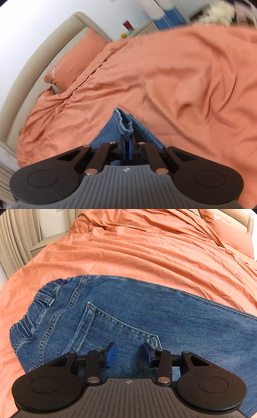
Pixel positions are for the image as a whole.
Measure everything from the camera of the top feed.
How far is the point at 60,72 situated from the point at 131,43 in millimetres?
645

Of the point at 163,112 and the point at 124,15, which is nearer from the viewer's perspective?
the point at 163,112

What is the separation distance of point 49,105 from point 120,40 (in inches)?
29.25

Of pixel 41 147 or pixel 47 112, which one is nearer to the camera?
pixel 41 147

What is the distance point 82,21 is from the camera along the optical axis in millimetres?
994

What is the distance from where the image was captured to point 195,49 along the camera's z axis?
256mm

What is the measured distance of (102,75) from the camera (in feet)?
1.892

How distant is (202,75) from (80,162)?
0.747 ft

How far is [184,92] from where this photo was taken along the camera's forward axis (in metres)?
0.209

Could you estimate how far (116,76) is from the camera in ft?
1.480

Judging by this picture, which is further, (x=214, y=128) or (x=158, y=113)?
(x=158, y=113)

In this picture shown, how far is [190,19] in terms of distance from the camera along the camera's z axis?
1.308m

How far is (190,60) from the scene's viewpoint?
0.242 meters

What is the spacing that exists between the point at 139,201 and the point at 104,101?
1.288 ft

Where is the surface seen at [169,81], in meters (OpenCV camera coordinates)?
(0.099, -0.062, 0.266)

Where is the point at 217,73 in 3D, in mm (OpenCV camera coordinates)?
(176, -67, 179)

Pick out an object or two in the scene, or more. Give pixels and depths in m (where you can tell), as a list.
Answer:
- beige headboard (41,58): 0.922 m
- jeans (123,123)
- pillow (75,64): 0.890 m

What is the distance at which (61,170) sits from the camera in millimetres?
52
